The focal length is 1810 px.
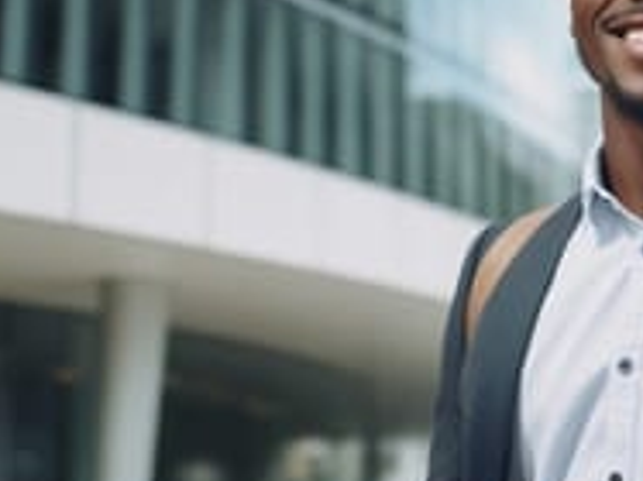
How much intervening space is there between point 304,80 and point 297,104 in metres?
0.39

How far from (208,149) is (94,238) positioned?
1750mm

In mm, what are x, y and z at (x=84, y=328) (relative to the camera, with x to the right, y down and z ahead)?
(-2946, 1098, 23410)

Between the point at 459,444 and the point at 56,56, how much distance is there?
54.6ft

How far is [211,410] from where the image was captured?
87.9 ft

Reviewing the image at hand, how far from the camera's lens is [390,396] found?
114 ft

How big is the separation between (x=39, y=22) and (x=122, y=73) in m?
1.18

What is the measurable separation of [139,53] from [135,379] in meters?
3.68

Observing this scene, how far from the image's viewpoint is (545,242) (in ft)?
6.83

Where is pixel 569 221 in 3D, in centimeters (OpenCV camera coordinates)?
(29, -2, 209)

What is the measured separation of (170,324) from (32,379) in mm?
2856

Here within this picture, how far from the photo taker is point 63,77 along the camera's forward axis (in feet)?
60.3

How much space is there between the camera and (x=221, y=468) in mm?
27216

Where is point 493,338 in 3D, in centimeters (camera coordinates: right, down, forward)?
(19, 11, 201)

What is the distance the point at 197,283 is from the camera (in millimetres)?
21102

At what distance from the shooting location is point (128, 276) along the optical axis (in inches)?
800

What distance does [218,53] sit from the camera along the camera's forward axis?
20.6m

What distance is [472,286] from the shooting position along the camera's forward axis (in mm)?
2175
